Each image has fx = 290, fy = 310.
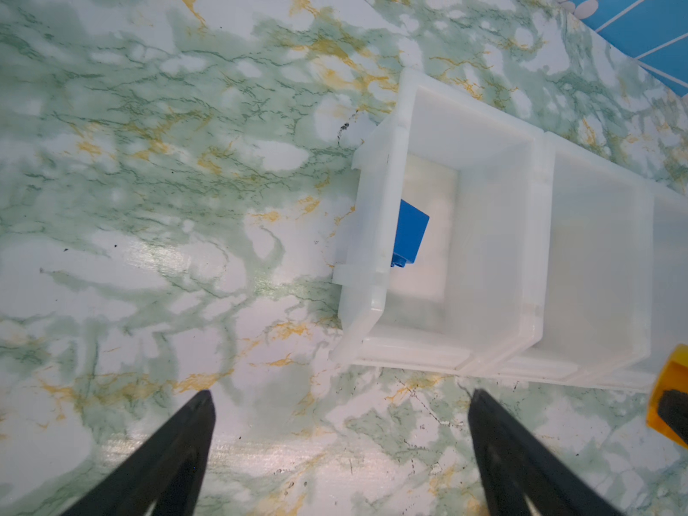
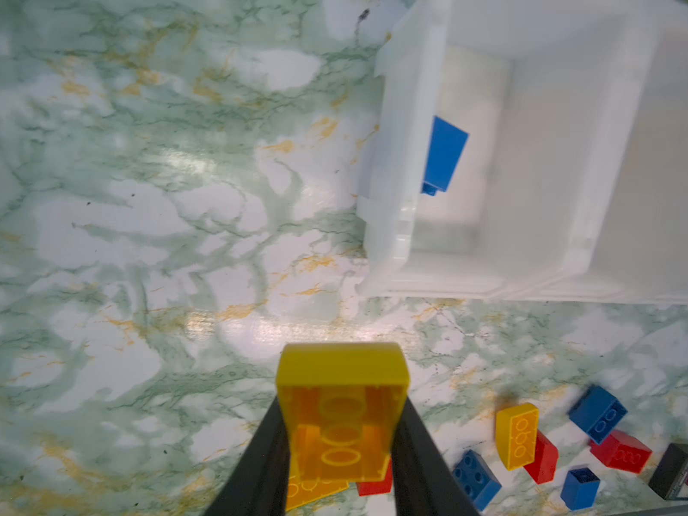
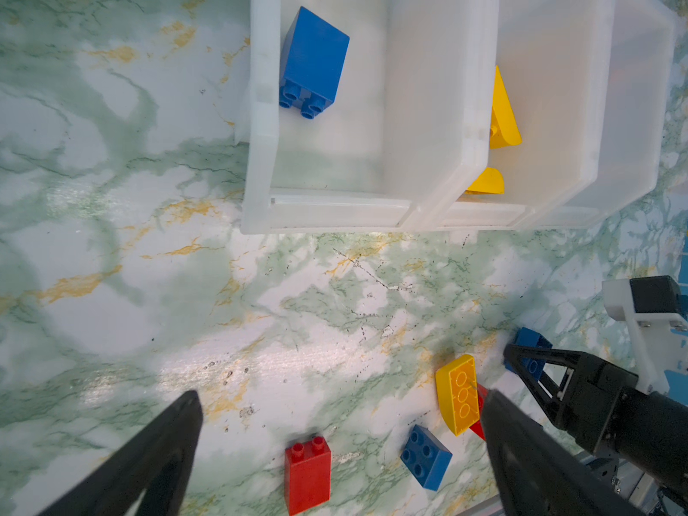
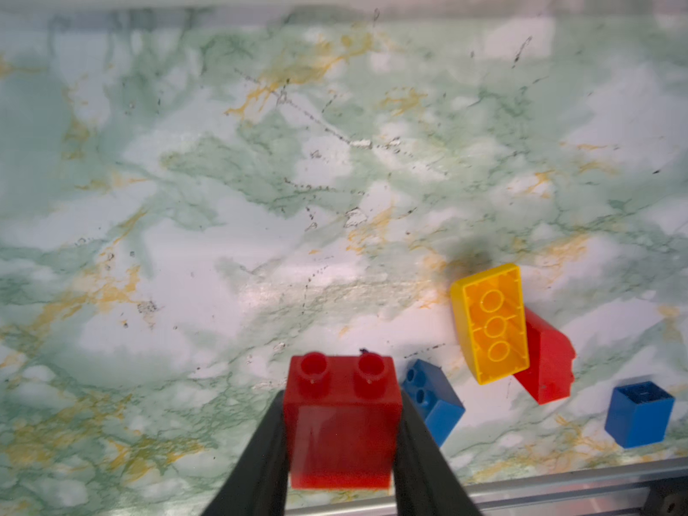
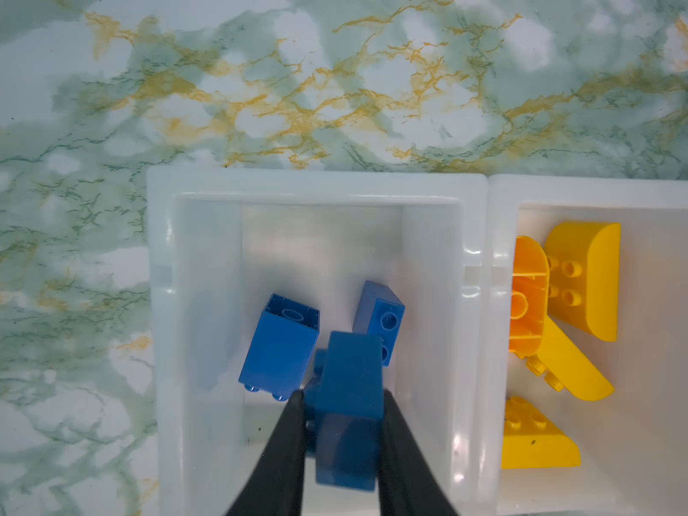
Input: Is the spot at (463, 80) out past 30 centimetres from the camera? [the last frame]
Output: nope
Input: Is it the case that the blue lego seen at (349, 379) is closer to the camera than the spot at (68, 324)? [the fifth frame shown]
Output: yep
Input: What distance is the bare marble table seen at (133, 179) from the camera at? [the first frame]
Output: approximately 19.0 centimetres
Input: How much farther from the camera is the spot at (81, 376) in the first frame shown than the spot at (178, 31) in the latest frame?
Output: 2.4 centimetres
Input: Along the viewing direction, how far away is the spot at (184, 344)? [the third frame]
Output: approximately 18.4 centimetres
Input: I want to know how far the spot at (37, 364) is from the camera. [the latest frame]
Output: approximately 17.9 centimetres
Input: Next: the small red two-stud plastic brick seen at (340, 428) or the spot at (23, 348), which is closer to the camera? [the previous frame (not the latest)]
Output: the small red two-stud plastic brick seen at (340, 428)
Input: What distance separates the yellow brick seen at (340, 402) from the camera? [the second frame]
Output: approximately 7.5 centimetres
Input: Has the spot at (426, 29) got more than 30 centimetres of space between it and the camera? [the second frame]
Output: nope
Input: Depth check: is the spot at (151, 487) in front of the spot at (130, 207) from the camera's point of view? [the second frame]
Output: nope
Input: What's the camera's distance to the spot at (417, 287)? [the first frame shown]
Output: approximately 26.0 centimetres
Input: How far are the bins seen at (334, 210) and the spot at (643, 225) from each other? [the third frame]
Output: approximately 53.6 centimetres
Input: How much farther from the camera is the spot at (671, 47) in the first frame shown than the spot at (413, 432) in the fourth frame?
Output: 31.2 centimetres
